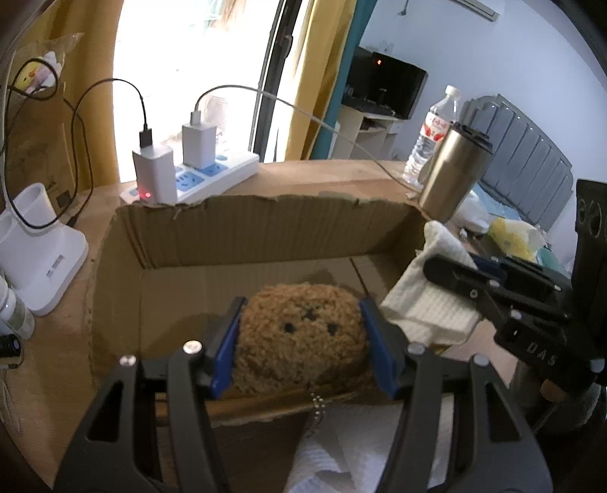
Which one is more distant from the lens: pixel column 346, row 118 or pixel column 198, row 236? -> pixel column 346, row 118
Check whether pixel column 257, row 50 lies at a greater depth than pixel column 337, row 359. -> yes
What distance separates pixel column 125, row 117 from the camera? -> about 101.1 cm
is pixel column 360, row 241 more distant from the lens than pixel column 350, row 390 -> yes
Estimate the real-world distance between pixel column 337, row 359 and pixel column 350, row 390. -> about 2.0 cm
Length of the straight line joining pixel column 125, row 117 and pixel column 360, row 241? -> about 166.1 cm
